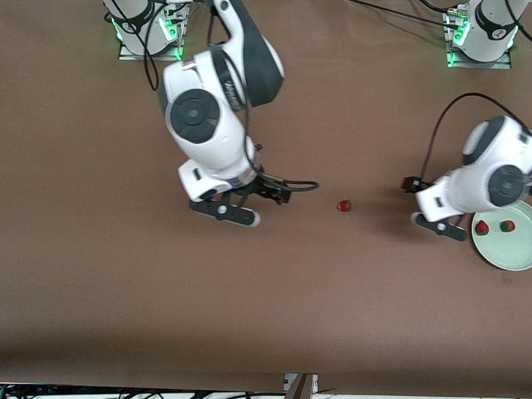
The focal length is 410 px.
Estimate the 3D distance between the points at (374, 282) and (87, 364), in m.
0.73
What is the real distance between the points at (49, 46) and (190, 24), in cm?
44.4
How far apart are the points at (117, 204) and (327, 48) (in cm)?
76.7
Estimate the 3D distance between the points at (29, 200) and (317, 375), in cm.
90.2
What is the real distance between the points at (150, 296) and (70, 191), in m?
0.38
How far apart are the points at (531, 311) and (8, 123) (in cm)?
153.3
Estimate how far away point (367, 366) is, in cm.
97.3
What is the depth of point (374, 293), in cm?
103.1
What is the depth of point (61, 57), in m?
1.26
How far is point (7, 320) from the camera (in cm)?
100.7
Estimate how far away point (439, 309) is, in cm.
101.4
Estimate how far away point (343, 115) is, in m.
1.19
